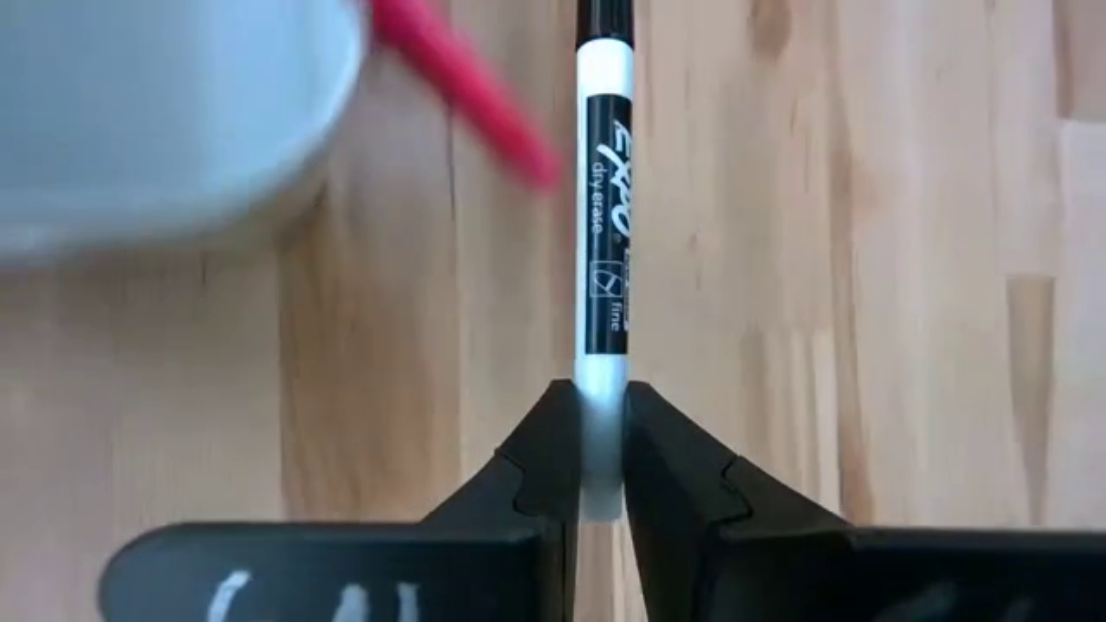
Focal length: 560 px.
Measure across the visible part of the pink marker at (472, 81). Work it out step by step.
Actual size ≈ 1.5 cm
Edge pixels: (449, 105), (486, 68)
Size in the image = √((486 - 449)² + (105 - 68)²) = 52 px
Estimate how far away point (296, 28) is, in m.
0.138
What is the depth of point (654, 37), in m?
0.175
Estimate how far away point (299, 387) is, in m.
0.136
